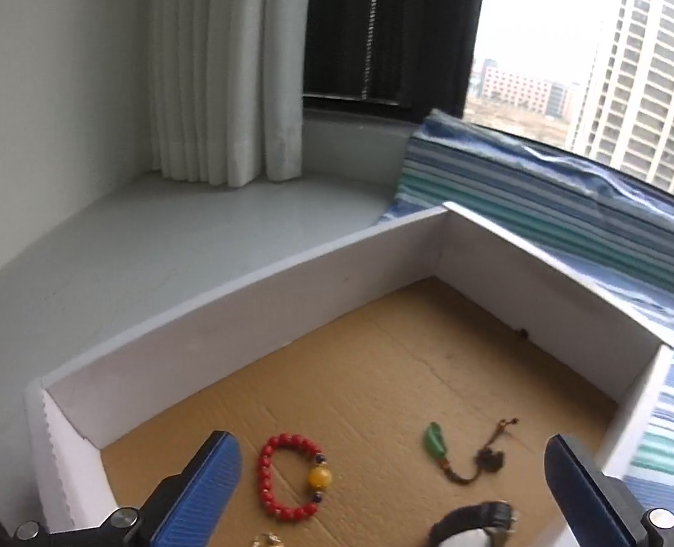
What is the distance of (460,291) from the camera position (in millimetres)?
474

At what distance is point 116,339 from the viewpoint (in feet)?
0.870

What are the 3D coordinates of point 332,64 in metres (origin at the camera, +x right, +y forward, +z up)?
(-0.025, 0.797, 0.478)

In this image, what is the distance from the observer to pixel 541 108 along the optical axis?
672 millimetres

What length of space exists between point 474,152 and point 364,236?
1.183 feet

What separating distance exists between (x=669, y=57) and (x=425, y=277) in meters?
0.710

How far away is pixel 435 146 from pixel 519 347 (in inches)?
16.03

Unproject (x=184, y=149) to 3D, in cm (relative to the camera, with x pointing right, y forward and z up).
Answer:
(-32.2, 74.7, 26.4)

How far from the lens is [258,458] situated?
285mm

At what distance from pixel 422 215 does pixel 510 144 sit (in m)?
0.342

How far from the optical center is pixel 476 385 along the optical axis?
350 millimetres

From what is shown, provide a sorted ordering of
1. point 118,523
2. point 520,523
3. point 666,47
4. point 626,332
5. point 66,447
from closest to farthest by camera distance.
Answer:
point 118,523 → point 66,447 → point 520,523 → point 626,332 → point 666,47

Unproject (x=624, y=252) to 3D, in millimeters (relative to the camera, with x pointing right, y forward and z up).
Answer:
(490, 541, 55)

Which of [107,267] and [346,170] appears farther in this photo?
[346,170]

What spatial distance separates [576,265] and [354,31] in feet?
2.149

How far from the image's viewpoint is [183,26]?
600mm

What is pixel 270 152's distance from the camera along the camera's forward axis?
29.22 inches

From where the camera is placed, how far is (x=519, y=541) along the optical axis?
21.8 centimetres

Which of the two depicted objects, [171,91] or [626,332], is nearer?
[626,332]

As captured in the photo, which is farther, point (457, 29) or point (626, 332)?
point (457, 29)

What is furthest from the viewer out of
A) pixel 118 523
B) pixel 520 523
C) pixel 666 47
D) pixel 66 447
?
pixel 666 47

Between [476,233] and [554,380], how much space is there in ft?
0.615

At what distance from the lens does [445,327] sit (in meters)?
0.419
